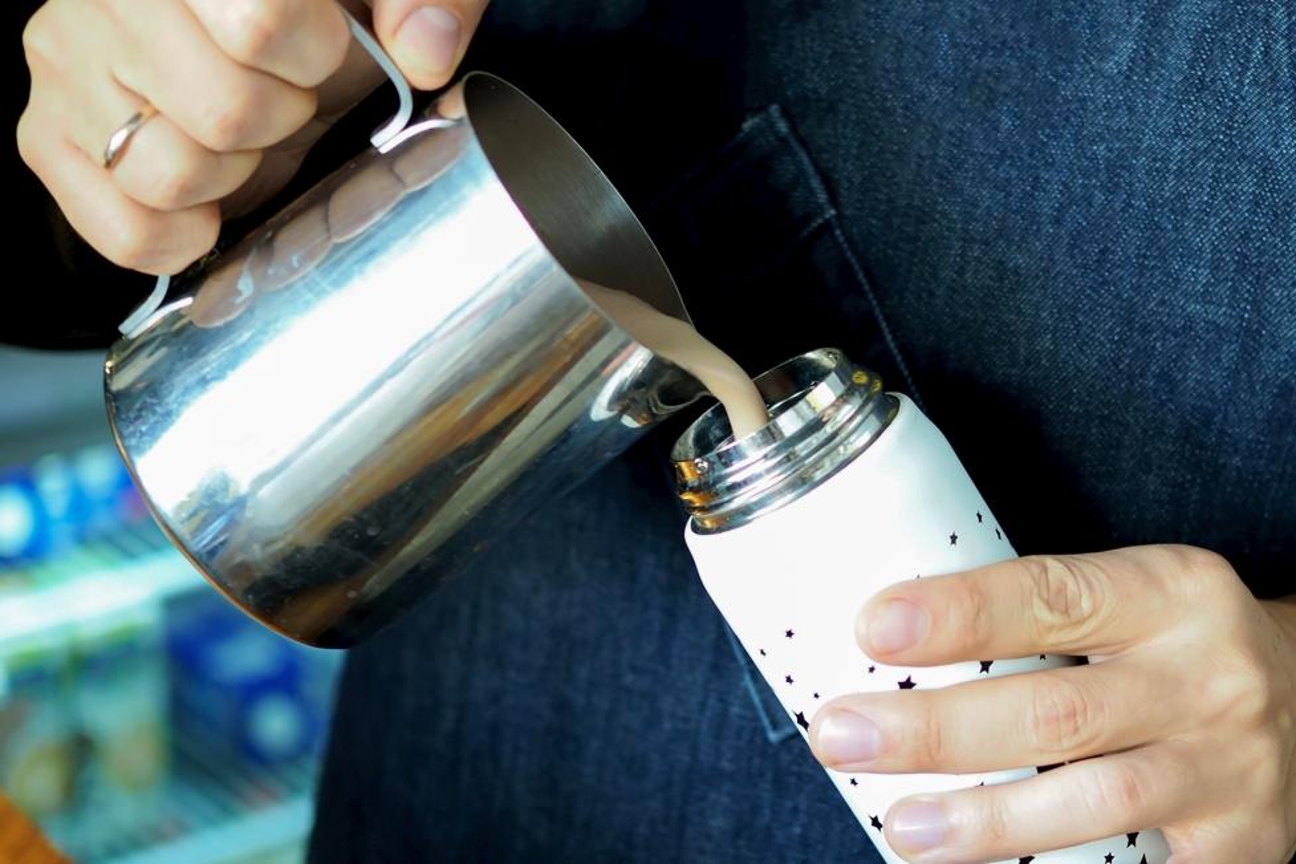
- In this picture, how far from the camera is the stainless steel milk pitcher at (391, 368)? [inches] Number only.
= 14.4
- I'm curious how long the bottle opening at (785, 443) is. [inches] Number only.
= 1.7
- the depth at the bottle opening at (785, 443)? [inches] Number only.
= 14.3
